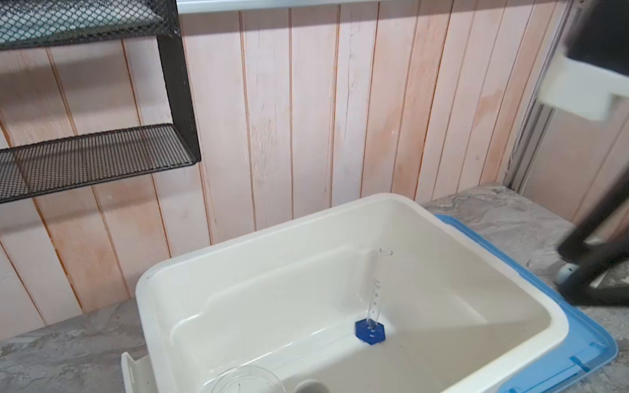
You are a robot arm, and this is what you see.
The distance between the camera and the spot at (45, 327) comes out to 18.7 inches.
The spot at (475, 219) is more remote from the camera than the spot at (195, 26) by 12.0 inches.
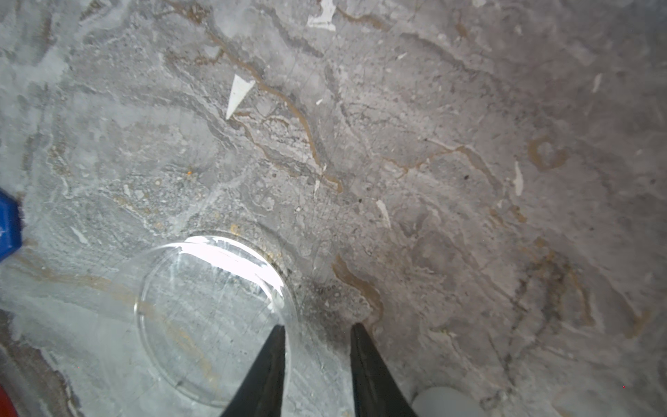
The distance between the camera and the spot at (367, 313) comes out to 4.3 inches.
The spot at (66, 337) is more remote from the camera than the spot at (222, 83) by 1.0 inches.
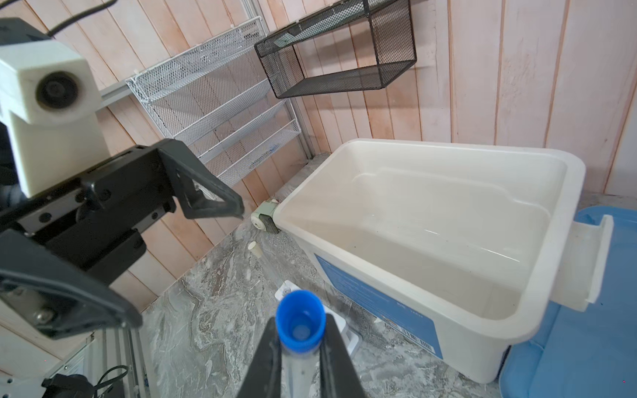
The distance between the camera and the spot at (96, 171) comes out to 6.1 inches.
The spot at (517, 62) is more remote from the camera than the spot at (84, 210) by 10.2 inches.
